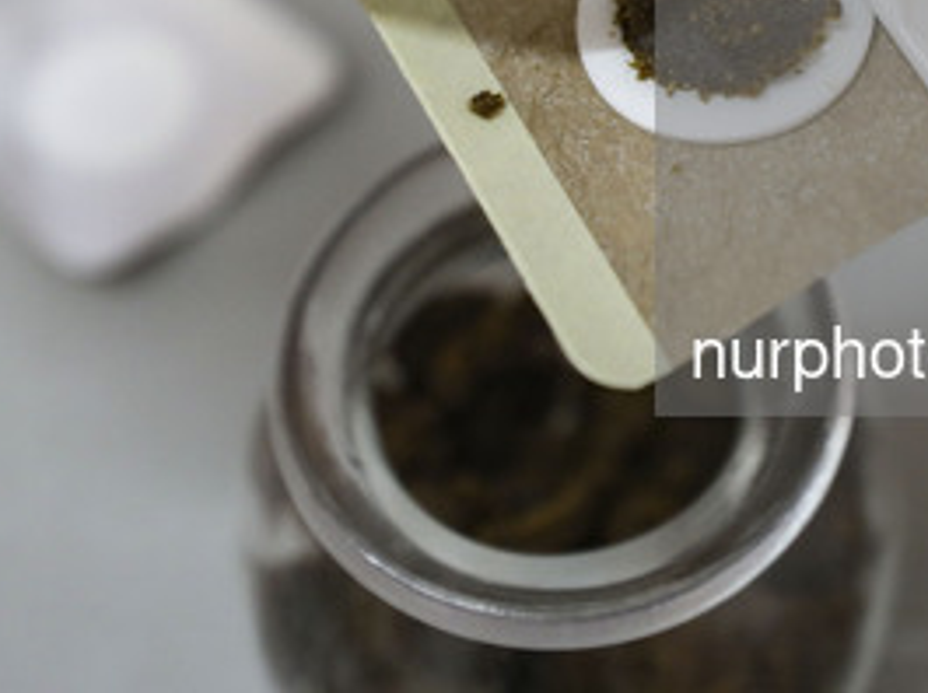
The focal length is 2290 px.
[request] Set the gripper width for the jar rim: how wide is it? No need to be exact. Tell me briefly.
[reply] Around 0.07 m across.
[request] Work out how far the medicated plaster sticker near [803, 180] is from the camera's viewpoint. No need to be exact. Tell me briefly.
[reply] Estimated at 0.27 m.
[request] Where along the depth axis is the jar rim, counting from the camera? No need to be exact. Tell me briefly.
[reply] About 0.29 m.
